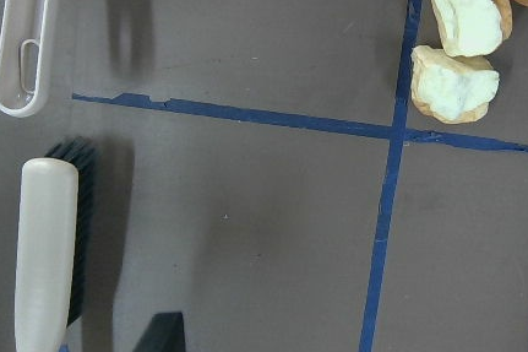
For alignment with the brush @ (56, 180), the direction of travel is left.
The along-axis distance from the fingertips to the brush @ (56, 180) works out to 9.1 in.
